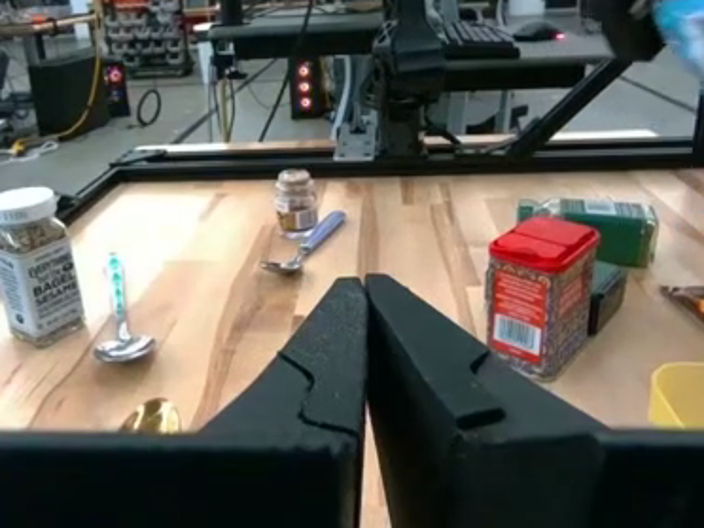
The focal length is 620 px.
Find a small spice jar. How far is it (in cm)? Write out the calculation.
Position in the image: (27, 237)
Edges: (15, 189), (53, 341)
Span in the image = sqrt((53 - 15)**2 + (341 - 189)**2) = 157 px
Real span ~ 11.5 cm
Depth = focal length * real span / span in the image = 620 * 11.5 / 157 = 45.4 cm
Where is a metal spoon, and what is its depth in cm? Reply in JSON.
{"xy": [334, 218], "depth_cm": 62.1}
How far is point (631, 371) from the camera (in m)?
0.374
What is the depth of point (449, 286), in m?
0.490
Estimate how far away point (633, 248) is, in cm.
49.1
